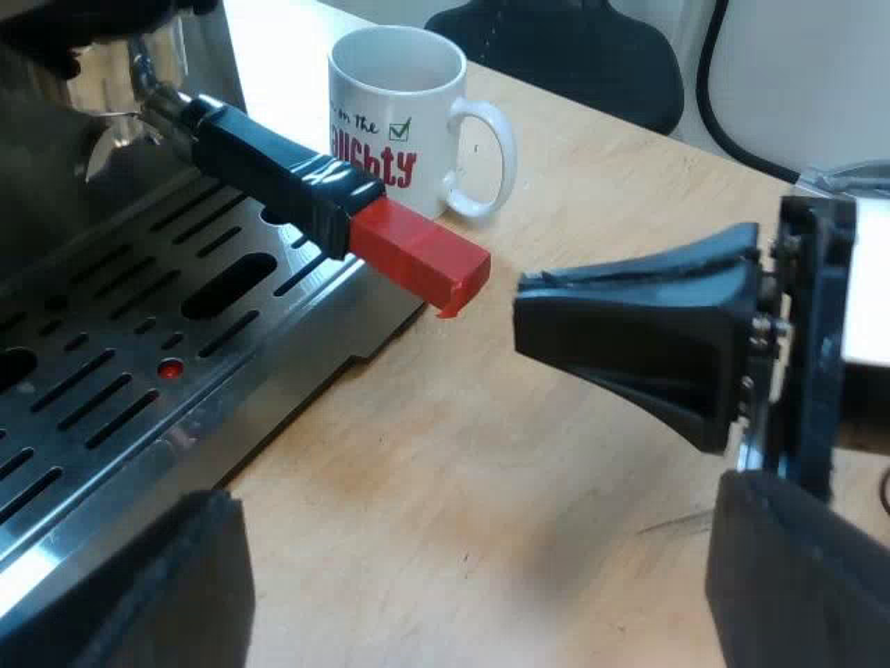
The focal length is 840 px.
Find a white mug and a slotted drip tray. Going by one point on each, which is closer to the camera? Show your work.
White mug: at (397, 77), depth: about 53.5 cm
Slotted drip tray: at (156, 312), depth: about 38.3 cm
Depths: 38.3 < 53.5
Closer: slotted drip tray
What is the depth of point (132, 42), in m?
0.30
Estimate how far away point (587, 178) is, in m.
0.59
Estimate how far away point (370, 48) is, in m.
0.52
